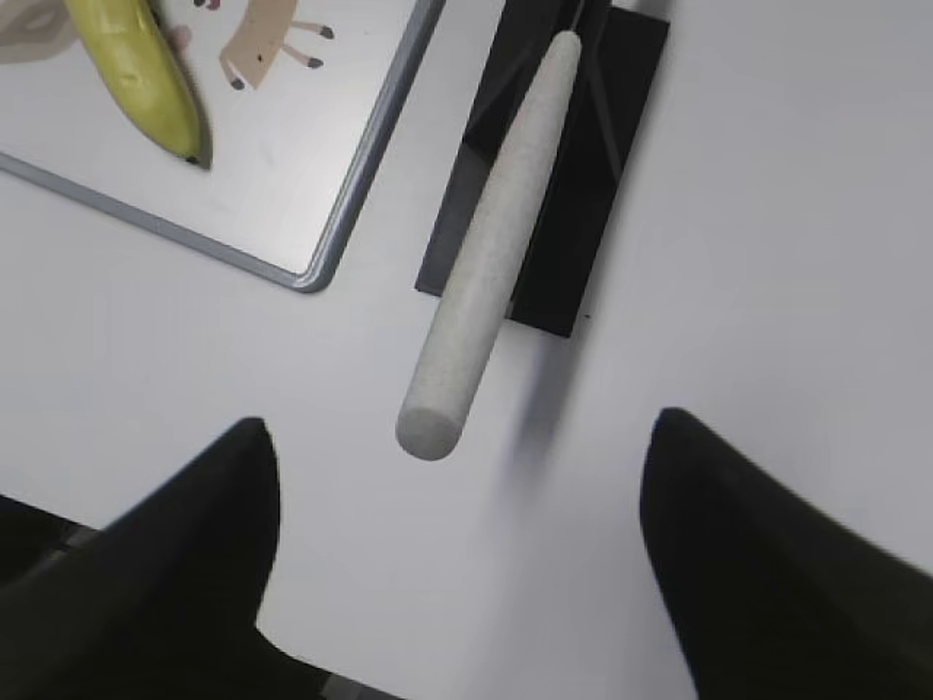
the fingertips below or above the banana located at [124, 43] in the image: below
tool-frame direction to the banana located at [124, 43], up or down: up
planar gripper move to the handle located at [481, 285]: right: 0.7 centimeters, up: 0.1 centimeters
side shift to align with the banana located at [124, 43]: left: 14.4 centimeters
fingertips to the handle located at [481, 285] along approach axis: 8.6 centimeters
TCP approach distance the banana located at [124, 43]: 24.5 centimeters
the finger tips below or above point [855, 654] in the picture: above
